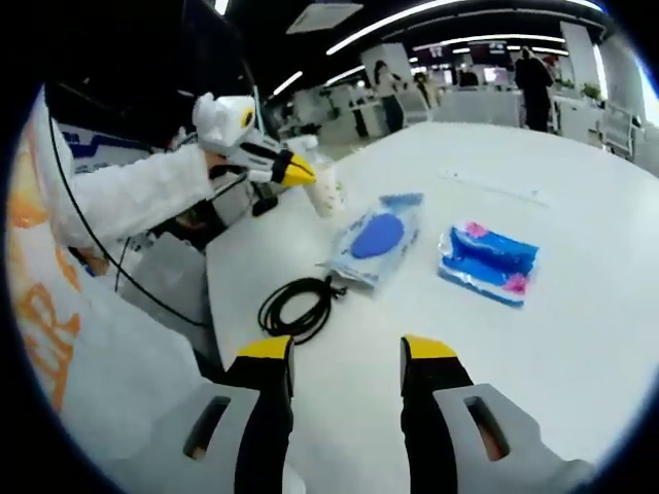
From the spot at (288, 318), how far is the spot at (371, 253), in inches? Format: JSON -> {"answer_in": 6.1}
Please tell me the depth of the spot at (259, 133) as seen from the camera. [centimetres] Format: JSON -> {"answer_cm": 28.7}
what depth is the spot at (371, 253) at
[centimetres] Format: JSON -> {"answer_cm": 32.9}
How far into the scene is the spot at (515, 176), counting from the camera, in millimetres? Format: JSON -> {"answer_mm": 365}
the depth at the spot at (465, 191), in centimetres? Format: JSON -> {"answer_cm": 38.5}
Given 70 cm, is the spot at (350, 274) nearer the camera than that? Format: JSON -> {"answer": true}
